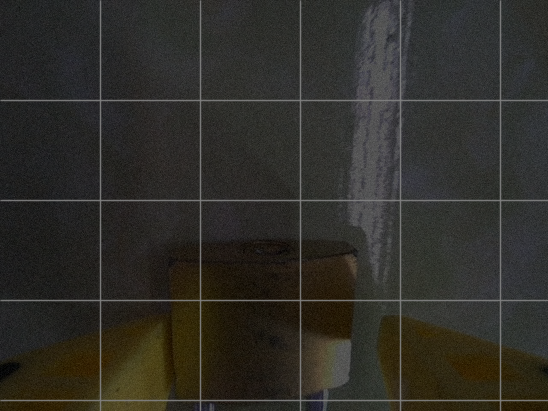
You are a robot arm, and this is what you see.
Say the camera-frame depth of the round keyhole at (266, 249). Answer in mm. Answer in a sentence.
The depth is 88 millimetres.
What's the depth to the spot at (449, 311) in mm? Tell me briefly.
Approximately 111 millimetres.
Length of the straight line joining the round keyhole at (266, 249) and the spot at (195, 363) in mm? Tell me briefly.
~32 millimetres
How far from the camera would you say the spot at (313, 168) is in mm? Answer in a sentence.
I'd estimate 94 millimetres.
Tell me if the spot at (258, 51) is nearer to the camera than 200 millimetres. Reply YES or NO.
YES
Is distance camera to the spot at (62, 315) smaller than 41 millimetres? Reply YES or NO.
NO
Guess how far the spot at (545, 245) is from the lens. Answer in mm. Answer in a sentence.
I'd say 111 millimetres.
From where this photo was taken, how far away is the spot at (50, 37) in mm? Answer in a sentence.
It's 78 millimetres away.
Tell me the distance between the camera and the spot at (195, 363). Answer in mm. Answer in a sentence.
The depth is 80 millimetres.
